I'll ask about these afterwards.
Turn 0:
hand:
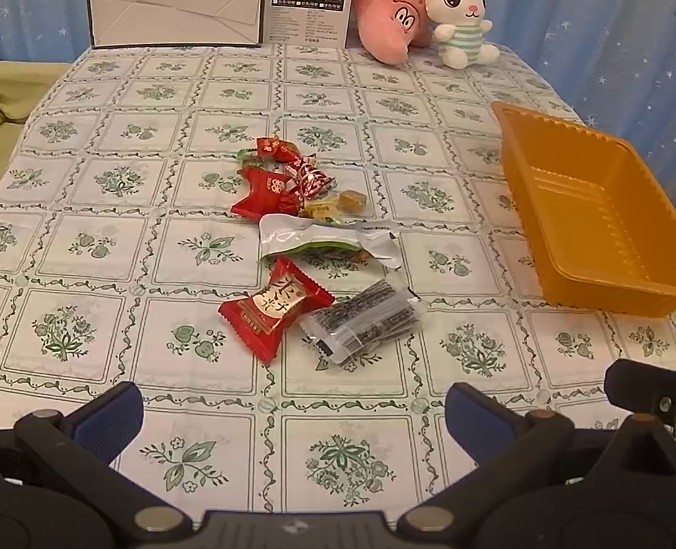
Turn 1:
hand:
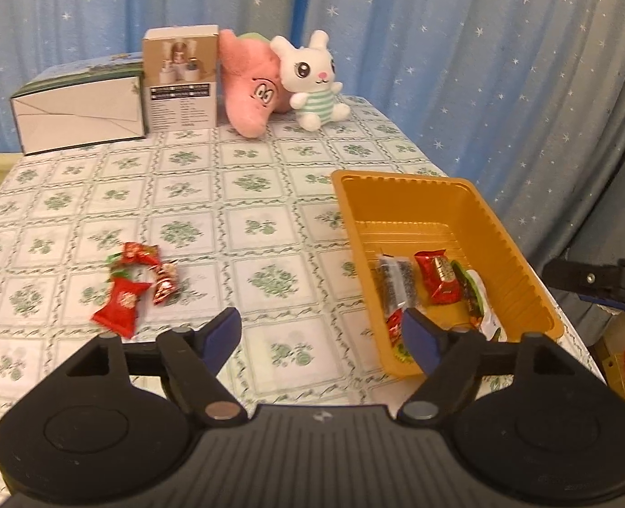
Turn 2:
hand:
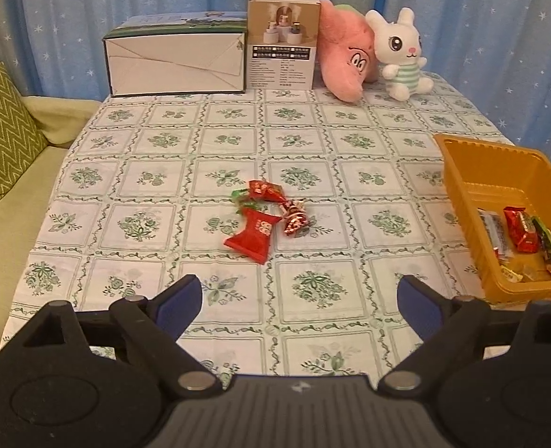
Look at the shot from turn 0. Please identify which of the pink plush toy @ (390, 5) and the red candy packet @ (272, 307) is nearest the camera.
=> red candy packet
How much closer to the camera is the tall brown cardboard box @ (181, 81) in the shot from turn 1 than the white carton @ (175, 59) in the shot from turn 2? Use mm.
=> 79
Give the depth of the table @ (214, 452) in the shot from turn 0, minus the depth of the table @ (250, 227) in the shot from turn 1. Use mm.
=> -162
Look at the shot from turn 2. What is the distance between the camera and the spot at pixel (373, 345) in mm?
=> 311
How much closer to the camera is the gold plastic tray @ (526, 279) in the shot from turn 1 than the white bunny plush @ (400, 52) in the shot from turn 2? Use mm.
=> 263
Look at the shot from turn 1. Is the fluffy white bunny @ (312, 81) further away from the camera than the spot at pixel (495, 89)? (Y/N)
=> N
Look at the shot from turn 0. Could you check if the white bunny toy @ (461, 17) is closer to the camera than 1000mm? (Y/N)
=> Y
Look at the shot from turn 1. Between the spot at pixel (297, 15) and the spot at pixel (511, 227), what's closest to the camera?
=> spot at pixel (297, 15)
